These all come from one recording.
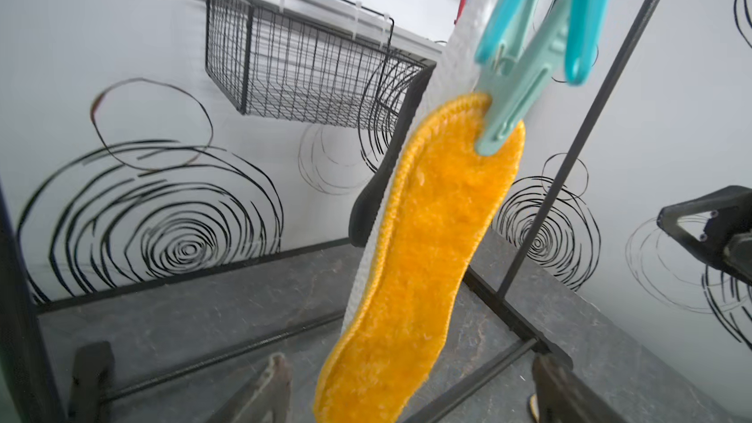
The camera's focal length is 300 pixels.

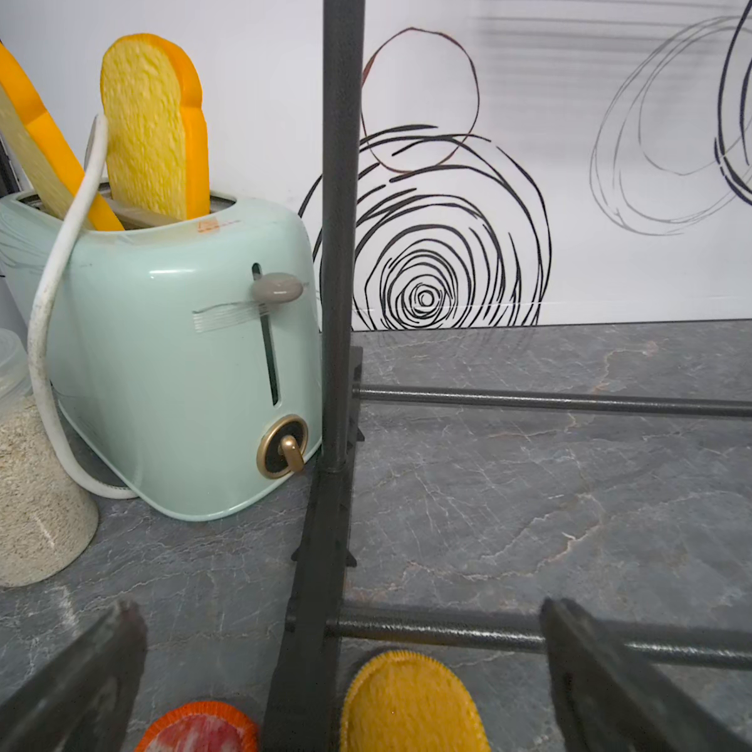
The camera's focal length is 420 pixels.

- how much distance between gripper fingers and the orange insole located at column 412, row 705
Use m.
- 0.126 m.
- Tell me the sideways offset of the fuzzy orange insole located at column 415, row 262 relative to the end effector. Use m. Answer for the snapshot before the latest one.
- 0.002 m right.
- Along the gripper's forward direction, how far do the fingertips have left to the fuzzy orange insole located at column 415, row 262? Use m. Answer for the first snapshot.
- 0.047 m.
